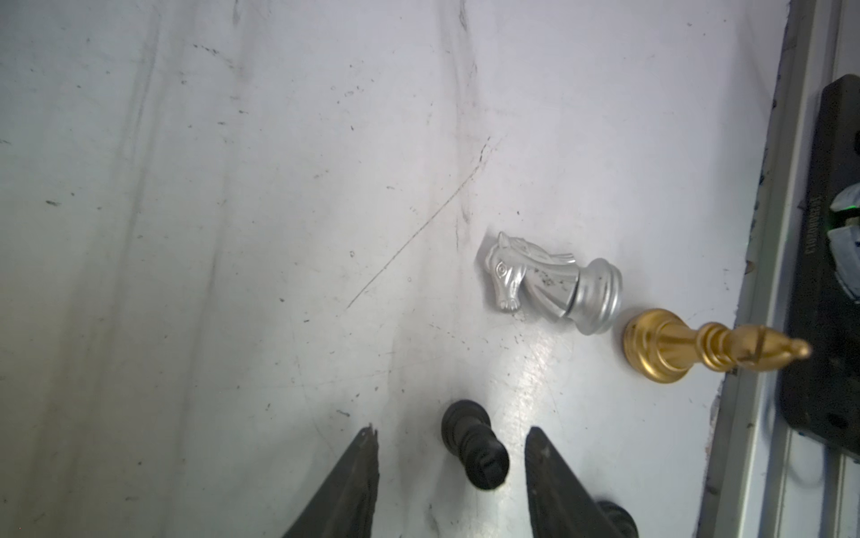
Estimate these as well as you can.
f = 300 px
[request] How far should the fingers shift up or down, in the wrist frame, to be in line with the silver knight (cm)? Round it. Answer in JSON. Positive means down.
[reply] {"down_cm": -3}
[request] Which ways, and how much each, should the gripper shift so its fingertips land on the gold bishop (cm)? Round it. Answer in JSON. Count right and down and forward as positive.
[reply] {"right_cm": 9, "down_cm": -2, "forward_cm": 2}
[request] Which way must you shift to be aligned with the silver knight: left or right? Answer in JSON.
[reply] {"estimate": "right"}
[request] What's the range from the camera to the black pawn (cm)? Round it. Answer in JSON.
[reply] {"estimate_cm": 9}
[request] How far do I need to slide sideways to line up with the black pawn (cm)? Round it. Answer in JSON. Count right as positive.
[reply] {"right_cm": 1}
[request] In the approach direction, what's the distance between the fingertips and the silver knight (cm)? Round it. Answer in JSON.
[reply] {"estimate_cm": 4}
